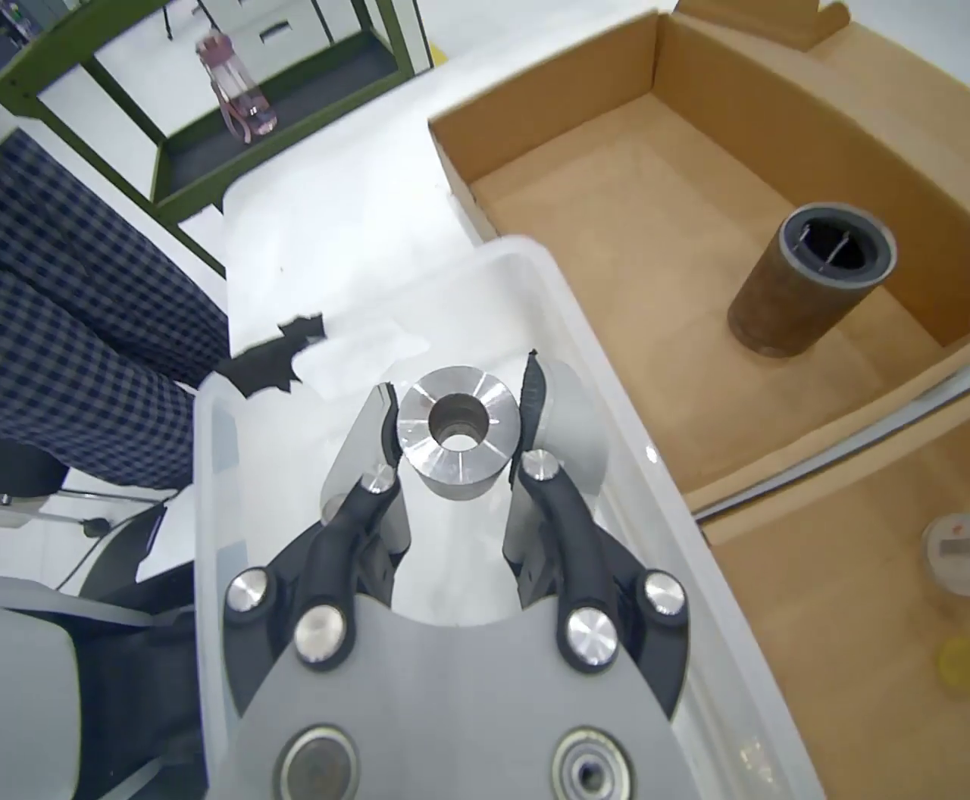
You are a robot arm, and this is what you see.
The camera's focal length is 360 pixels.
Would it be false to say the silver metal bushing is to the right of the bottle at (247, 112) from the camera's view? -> No.
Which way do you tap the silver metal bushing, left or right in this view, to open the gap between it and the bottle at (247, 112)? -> Right.
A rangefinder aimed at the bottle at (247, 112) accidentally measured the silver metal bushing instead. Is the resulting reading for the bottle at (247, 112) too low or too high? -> Too low.
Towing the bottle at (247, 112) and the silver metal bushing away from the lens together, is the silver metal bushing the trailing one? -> Yes.
